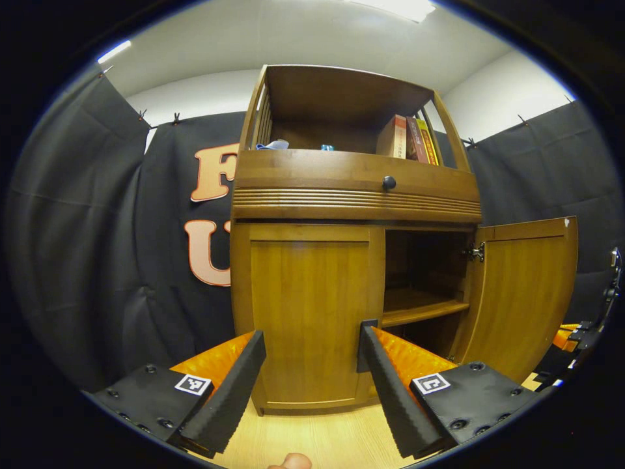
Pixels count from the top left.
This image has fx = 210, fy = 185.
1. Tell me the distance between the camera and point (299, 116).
About 762 millimeters
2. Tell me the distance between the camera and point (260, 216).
About 350 millimeters
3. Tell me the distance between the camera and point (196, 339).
About 808 millimeters
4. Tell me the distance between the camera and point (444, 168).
About 397 millimeters
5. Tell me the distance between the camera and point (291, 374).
About 331 millimeters
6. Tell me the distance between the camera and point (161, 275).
About 764 millimeters
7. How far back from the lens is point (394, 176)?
About 382 millimeters
